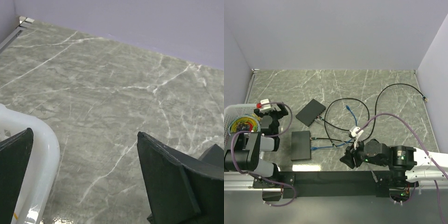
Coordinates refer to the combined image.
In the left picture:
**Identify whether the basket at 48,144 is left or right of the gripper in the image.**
Left.

